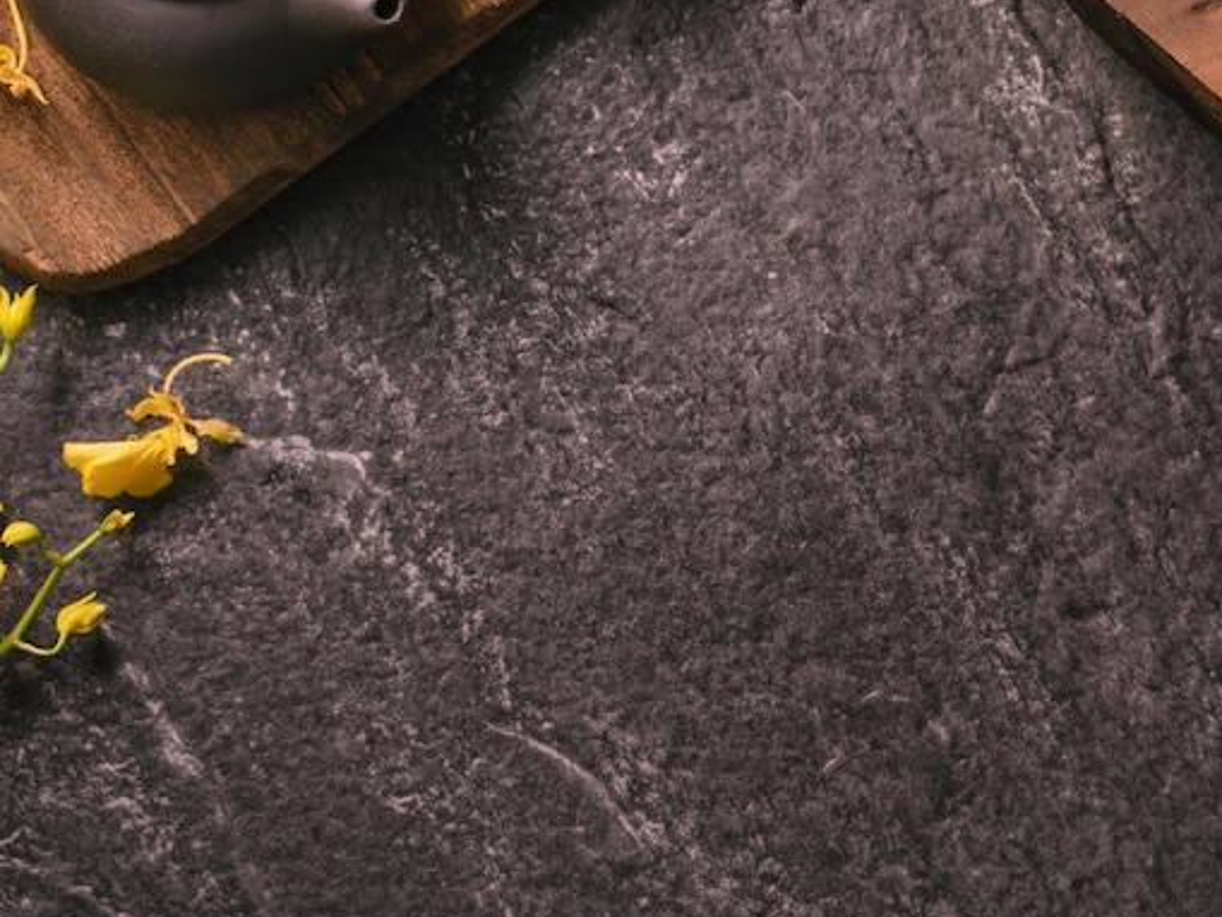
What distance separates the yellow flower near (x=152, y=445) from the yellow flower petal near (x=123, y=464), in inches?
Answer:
Roughly 0.3 inches in a straight line.
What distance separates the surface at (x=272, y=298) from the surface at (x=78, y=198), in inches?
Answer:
Roughly 2.0 inches in a straight line.
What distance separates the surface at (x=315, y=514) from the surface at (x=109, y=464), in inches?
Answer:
Roughly 1.9 inches in a straight line.
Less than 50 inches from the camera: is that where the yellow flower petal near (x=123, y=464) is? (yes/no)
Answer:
Yes
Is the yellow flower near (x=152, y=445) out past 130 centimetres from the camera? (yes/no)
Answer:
No
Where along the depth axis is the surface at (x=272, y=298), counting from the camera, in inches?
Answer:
Maybe 23.2 inches.
